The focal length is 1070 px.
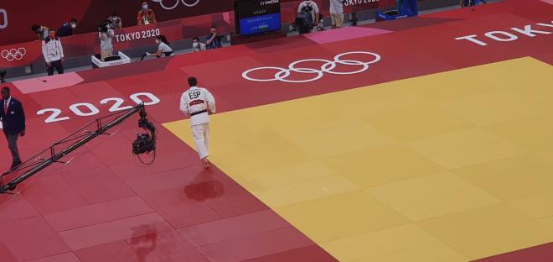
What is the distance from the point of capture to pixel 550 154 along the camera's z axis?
2427 centimetres

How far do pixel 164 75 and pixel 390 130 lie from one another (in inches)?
305

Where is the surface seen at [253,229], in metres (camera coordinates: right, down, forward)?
(-0.46, 1.95, 21.23)

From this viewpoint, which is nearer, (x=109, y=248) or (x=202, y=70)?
(x=109, y=248)

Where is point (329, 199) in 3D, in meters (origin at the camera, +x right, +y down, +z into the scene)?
(1.11, 1.43, 22.41)

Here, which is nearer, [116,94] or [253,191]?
[253,191]

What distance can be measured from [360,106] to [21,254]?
10375mm

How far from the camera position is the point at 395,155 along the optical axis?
80.1 feet

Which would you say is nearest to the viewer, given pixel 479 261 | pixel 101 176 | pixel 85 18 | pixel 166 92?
pixel 479 261

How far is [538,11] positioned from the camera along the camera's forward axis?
34812mm

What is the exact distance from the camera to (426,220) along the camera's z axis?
69.9 ft

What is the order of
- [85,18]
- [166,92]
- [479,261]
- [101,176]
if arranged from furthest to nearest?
1. [85,18]
2. [166,92]
3. [101,176]
4. [479,261]

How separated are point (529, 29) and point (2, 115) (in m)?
16.9

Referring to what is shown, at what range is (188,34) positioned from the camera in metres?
37.0

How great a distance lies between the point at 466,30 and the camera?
109ft

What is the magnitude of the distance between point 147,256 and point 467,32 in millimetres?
16264

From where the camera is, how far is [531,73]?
1163 inches

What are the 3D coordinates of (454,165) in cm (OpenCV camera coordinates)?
(396, 77, 2380)

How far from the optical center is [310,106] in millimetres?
27625

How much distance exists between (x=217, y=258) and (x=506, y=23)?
55.8 ft

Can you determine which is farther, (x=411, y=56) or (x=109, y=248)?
(x=411, y=56)

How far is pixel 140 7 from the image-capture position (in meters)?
38.5

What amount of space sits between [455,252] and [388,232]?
1489 mm
